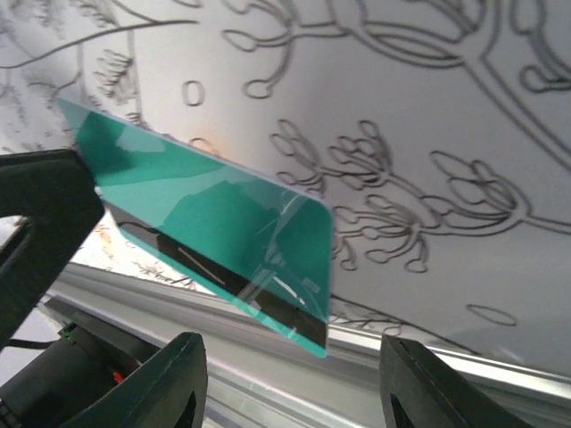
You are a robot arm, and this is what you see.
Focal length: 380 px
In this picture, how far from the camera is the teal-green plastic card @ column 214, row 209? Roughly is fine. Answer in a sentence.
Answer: In camera coordinates, the teal-green plastic card @ column 214, row 209 has a depth of 0.09 m.
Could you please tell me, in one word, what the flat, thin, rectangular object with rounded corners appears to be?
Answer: Card
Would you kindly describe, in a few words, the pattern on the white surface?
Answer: Dark branching stems with leaf outlines
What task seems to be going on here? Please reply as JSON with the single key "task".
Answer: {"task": "handling a card with a gripper"}
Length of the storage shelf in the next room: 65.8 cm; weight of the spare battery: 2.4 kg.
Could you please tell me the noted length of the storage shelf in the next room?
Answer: The storage shelf in the next room is 65.8 cm long.
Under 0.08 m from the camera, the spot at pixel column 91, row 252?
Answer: No.
